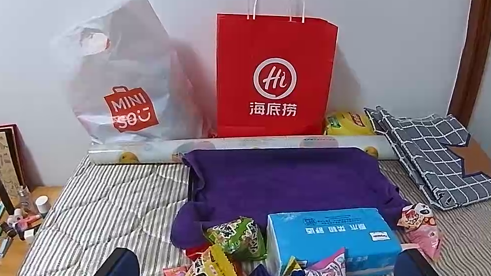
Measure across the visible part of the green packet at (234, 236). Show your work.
Real size ≈ 5.2 cm
Endpoints: (229, 221), (243, 261)
Size in pixels = √((243 - 229)² + (261 - 221)²) = 42 px
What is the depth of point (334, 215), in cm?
38.3
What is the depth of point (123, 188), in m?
0.497
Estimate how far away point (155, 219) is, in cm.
44.0
